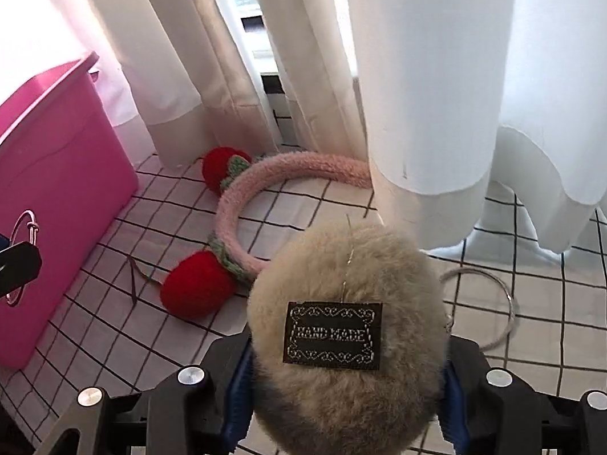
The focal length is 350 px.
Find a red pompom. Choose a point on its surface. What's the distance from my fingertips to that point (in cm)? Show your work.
Where the fingertips would meet: pixel (345, 327), depth: about 12.9 cm
Red pompom: pixel (217, 159), depth: about 35.7 cm
Ahead = object depth - fingertip depth = 35.7 - 12.9 = 22.8 cm
Right of the fingertips: about -13.6 cm
Down from the fingertips: about -11.2 cm
Total distance = sqrt(ahead^2 + right^2 + down^2) = sqrt(22.8^2 + (-13.6)^2 + (-11.2)^2) = 28.8 cm
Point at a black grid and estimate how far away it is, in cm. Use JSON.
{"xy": [597, 317], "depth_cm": 23.8}
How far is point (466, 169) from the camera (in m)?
0.233
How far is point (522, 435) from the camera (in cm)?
5.6
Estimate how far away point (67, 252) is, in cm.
30.7
